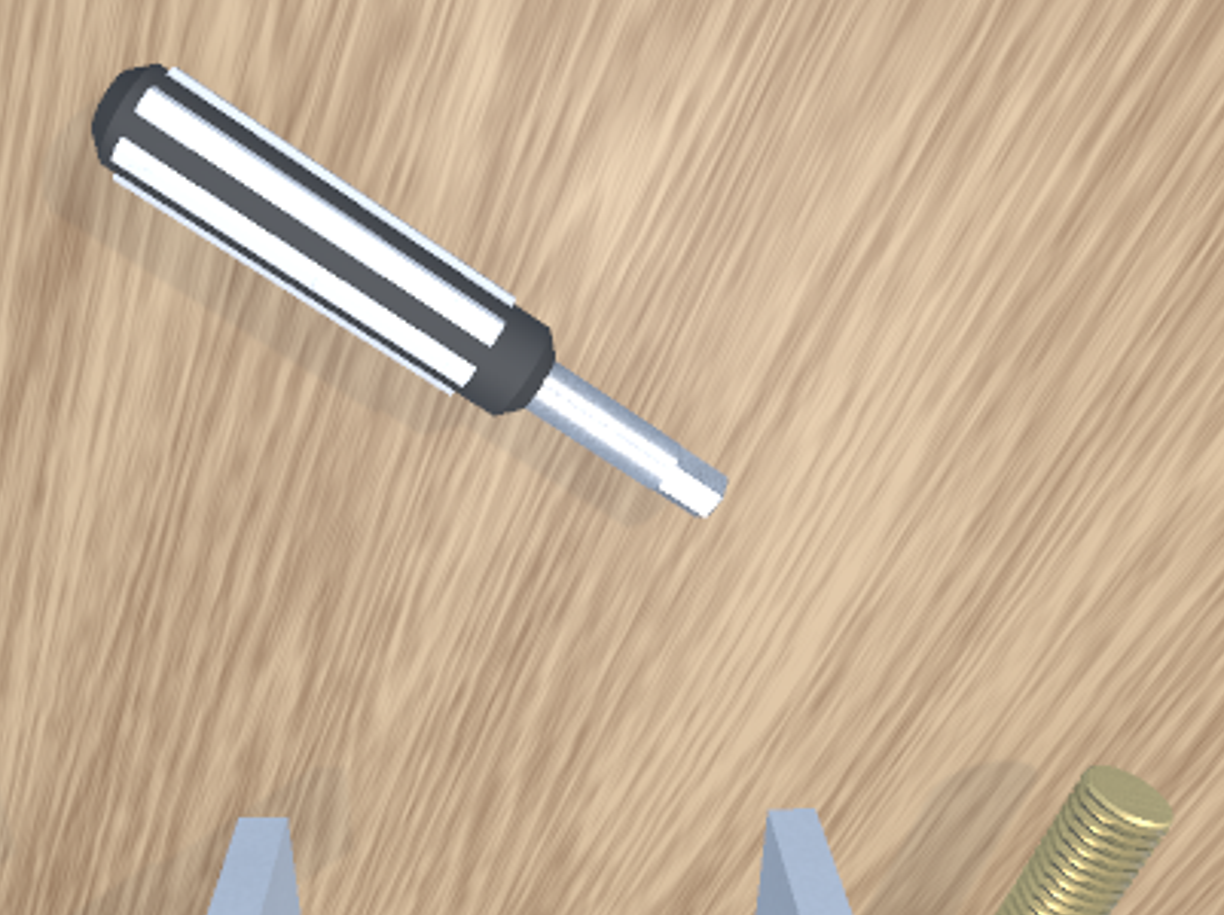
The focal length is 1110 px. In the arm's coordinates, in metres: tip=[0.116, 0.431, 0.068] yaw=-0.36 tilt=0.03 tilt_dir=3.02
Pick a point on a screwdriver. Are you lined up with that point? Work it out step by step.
Screwdriver: at (367, 269)
Spot straight below the gripper: (538, 576)
Offset right in the image ≈ -0.024 m
Offset up in the image ≈ 0.058 m
Image right, in the arm's axes = (cos(yaw), sin(yaw)) = (cos(-0.36), sin(-0.36)) = (0.936, -0.352)
Image up, in the arm's axes = (-sin(yaw), cos(yaw)) = (0.352, 0.936)
Move = offset right × image right + offset up × image up = -0.024 × (0.936, -0.352) + 0.058 × (0.352, 0.936) = (-0.002, 0.063) m
Goal = tip + move = (0.116, 0.431) + (-0.002, 0.063) = (0.114, 0.494) m
Distance to move = √((-0.002)² + 0.063²) = 0.063 m
Lined up (within 0.02 m)? 0.063 ≥ 0.02, so no
